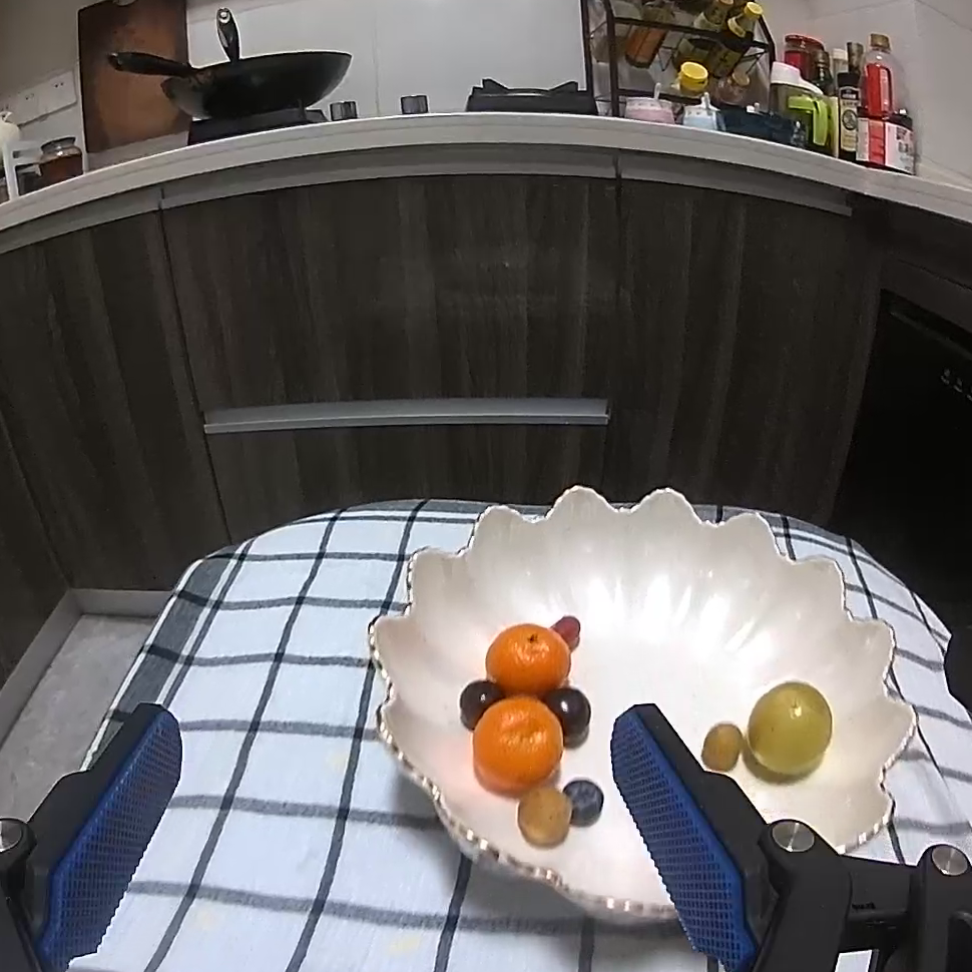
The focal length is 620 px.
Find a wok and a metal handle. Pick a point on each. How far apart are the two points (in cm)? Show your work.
Wok: pixel (254, 77), depth ≈ 72.5 cm
Metal handle: pixel (403, 415), depth ≈ 84.0 cm
Gap in the image plane ≈ 58.3 cm
Depth gap = 84.0 − 72.5 = 11.5 cm
Straight-line distance = √(gap in the image plane² + depth gap²) = √(58.3² + 11.5²) = 59.4 cm
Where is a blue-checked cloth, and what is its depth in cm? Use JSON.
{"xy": [304, 916], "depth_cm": 24.0}
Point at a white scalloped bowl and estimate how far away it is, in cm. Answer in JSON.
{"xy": [664, 584], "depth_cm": 37.4}
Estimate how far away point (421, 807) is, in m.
0.288
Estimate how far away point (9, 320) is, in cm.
78.3
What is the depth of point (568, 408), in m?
0.813
